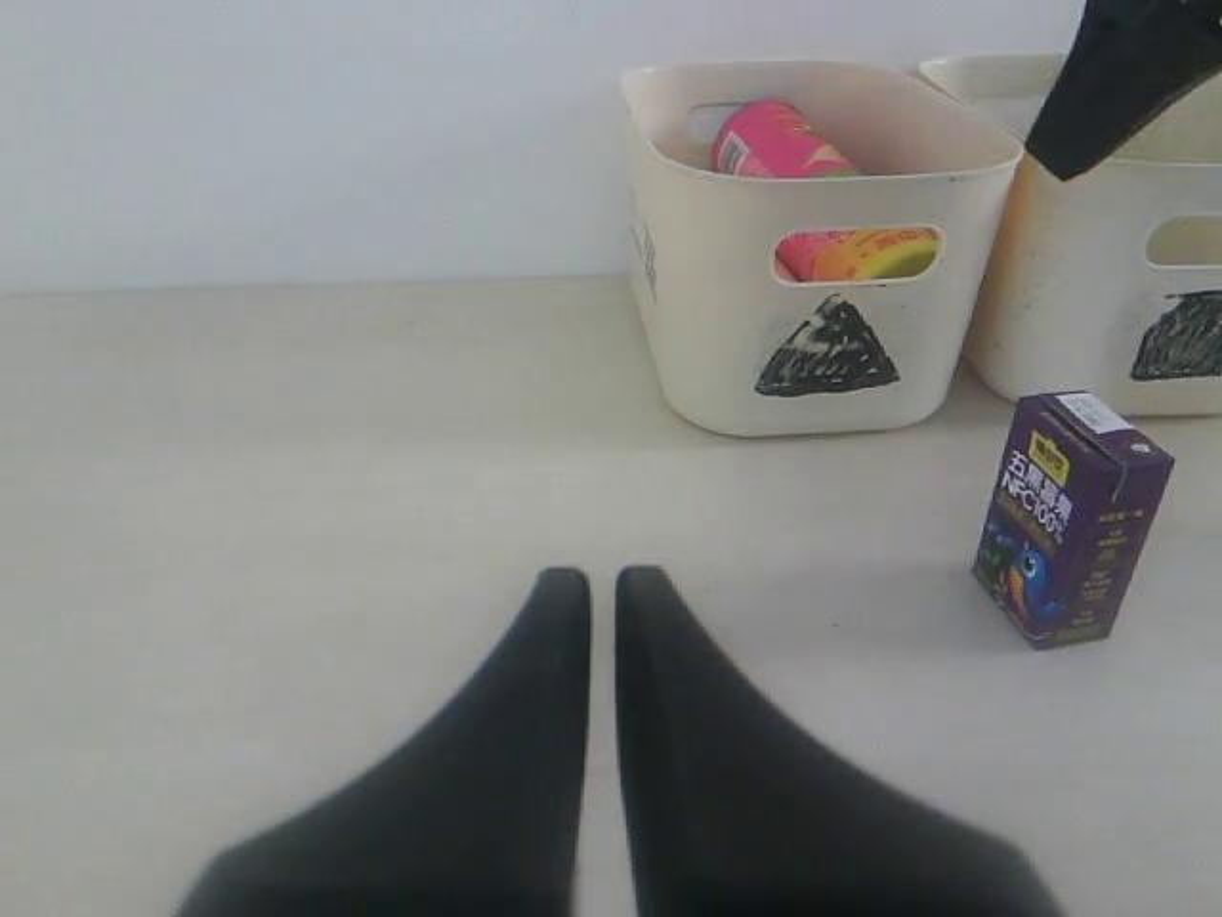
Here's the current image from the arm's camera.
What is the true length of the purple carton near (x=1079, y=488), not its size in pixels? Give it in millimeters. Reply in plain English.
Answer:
The object referred to as the purple carton near (x=1079, y=488) is roughly 96 millimeters long.
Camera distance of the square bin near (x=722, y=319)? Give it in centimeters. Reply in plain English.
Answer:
The distance from the camera to the square bin near (x=722, y=319) is 45.7 centimeters.
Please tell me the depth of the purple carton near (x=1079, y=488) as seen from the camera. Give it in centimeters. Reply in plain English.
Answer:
Along the camera's viewing axis, the purple carton near (x=1079, y=488) is 34.0 centimeters out.
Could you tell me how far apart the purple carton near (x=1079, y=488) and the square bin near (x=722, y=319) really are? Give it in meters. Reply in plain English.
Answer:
The distance separating the purple carton near (x=1079, y=488) and the square bin near (x=722, y=319) is roughly 0.178 meters.
